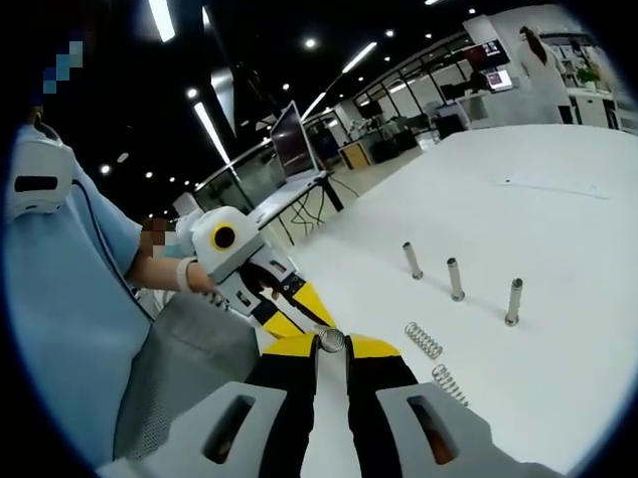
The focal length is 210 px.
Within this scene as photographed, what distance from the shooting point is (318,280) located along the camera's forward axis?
423mm

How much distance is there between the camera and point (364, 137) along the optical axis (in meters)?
4.575

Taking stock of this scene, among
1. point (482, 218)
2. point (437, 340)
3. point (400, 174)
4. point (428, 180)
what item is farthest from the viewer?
point (400, 174)

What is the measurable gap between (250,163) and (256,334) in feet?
17.911

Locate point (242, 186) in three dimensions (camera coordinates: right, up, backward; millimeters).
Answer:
(-2001, 1358, -5179)

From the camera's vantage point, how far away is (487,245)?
240mm

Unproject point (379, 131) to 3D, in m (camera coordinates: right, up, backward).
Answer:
(1.441, 2.609, -4.539)

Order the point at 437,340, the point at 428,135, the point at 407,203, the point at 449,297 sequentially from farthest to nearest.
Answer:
the point at 428,135 > the point at 407,203 > the point at 449,297 > the point at 437,340

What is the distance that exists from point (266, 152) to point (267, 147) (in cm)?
13.7

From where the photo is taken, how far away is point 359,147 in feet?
15.300

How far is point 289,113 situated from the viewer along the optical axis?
576 mm

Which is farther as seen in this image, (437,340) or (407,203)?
(407,203)

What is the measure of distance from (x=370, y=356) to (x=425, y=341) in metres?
0.148

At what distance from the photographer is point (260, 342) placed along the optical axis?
34.2 cm

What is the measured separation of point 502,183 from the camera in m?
0.320

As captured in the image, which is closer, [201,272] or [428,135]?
[201,272]

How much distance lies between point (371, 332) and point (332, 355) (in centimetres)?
5.9

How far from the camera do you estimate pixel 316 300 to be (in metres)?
0.175

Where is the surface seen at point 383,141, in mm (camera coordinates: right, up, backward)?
(1490, 2286, -4448)

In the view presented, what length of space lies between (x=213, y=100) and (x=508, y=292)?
376.6 centimetres

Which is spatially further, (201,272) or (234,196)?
(234,196)

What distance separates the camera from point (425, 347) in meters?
0.183

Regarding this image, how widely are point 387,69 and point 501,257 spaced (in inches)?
249.50
